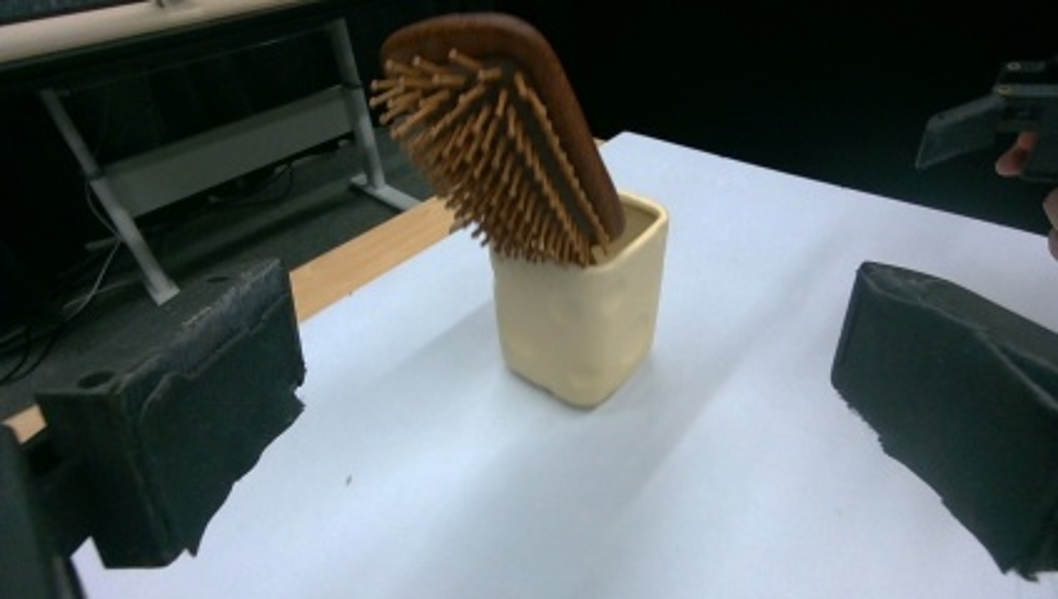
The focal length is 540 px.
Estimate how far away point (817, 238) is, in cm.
46.6
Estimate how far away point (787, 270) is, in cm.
43.5
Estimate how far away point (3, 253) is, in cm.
122.0
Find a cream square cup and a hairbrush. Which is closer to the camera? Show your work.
Cream square cup: at (575, 313), depth ≈ 28.5 cm
Hairbrush: at (482, 118), depth ≈ 19.7 cm
Comparison: 19.7 < 28.5
Answer: hairbrush
